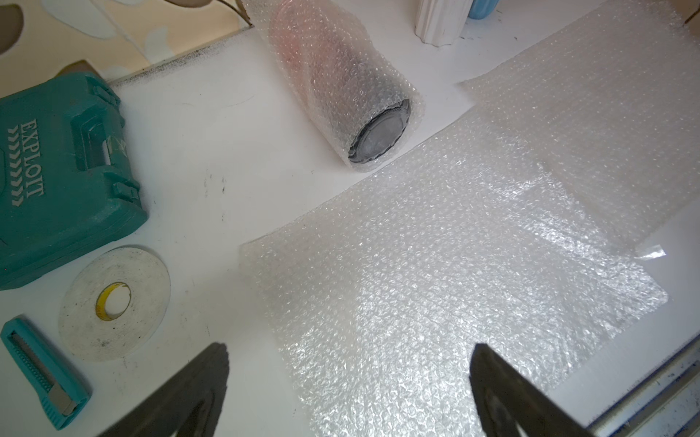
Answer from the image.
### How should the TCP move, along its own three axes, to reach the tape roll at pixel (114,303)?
11.3in to the left, 5.3in down, 6.2in forward.

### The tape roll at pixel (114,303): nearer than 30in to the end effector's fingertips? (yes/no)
Yes.

